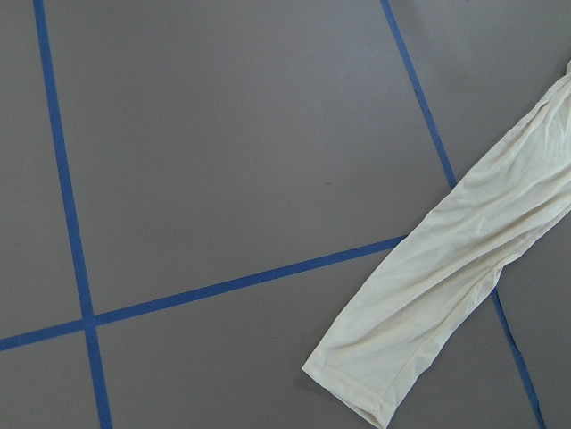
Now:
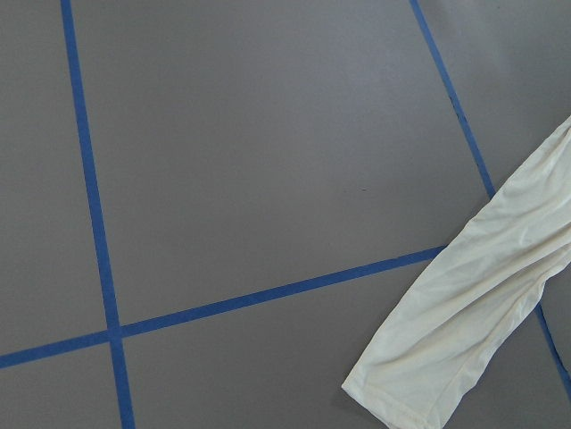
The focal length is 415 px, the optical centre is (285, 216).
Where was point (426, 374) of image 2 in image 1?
[384, 356]
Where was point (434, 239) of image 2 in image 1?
[396, 230]
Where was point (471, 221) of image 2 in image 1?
[431, 212]
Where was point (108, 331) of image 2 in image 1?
[83, 320]
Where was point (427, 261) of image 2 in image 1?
[388, 250]
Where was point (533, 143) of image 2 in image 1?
[495, 135]
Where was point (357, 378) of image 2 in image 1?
[317, 361]
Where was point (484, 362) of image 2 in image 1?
[439, 344]
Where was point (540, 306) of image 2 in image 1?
[496, 292]
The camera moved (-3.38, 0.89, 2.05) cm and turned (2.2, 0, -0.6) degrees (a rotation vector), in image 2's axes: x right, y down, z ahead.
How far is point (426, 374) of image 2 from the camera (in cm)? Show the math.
Match in image 1: (384, 356)
Lens distortion: small
Without the rotation = (384, 356) rotated by (-2.2, 0, 0.6) degrees = (384, 375)
Disparity in x = 384 − 426 = -42 px
Pixels from centre = 384 − 285 = 99 px
Depth = (focal length × move right − pixels from centre × move ahead) / disparity = (415 × (-3.38) − 99 × 2.05) / (-42) = (-1402.7 − 202.95) / (-42) = -1605.65 / (-42) = 38.2 cm
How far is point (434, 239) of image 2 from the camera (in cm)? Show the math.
Match in image 1: (396, 230)
Lens distortion: small
Without the rotation = (396, 230) rotated by (-2.2, 0, 0.6) degrees = (396, 247)
Disparity in x = 396 − 434 = -38 px
Pixels from centre = 396 − 285 = 111 px
Depth = (focal length × move right − pixels from centre × move ahead) / disparity = (415 × (-3.38) − 111 × 2.05) / (-38) = (-1402.7 − 227.55) / (-38) = -1630.25 / (-38) = 42.9 cm
